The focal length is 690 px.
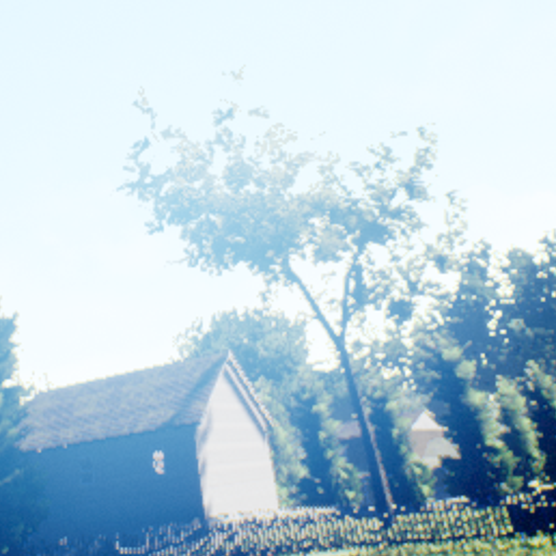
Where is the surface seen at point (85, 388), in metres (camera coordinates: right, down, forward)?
(-13.83, 7.72, 48.43)

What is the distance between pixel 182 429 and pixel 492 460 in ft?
77.2

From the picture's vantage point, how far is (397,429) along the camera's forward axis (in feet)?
181

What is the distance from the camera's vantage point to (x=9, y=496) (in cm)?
2826

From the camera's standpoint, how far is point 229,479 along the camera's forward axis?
42806 mm

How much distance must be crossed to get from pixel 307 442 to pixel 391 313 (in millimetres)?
22252

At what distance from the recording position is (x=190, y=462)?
39.9m

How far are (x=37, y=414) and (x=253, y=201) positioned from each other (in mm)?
23340

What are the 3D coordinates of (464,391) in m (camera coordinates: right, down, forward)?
(12.61, 7.66, 54.34)

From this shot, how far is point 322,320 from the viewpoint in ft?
126

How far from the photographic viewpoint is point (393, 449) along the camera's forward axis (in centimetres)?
5506

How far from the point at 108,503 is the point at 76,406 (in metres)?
7.74

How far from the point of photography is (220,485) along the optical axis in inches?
1638

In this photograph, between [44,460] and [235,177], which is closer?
[235,177]

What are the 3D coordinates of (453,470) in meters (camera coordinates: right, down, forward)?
(11.20, 12.67, 52.39)

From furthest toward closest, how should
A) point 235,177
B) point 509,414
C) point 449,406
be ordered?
point 509,414, point 449,406, point 235,177

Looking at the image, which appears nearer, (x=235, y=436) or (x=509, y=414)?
(x=235, y=436)

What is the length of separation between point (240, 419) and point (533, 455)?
35.3m

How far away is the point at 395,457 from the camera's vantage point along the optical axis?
182 ft

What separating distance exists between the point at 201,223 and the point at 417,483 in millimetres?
26020

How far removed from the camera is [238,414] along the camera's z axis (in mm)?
46080

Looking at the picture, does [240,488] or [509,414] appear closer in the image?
[240,488]

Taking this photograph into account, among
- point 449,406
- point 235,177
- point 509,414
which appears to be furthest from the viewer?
point 509,414
